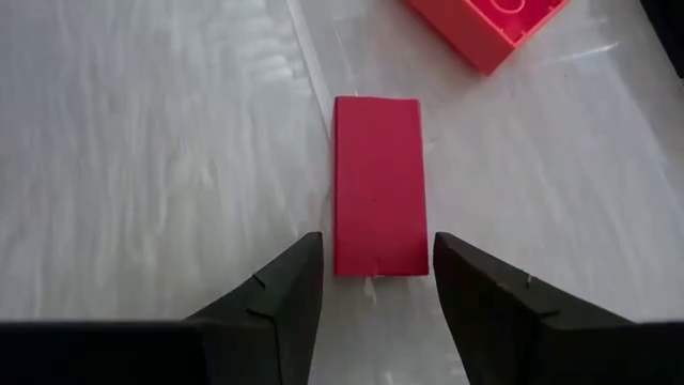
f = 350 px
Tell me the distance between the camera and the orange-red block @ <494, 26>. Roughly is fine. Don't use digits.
twelve centimetres

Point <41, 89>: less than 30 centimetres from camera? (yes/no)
yes

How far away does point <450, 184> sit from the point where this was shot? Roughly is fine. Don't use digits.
thirteen centimetres

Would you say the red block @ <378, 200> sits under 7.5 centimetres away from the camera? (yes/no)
no

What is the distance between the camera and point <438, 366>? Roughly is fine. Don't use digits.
twelve centimetres

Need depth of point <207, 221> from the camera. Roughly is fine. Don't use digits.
twelve centimetres

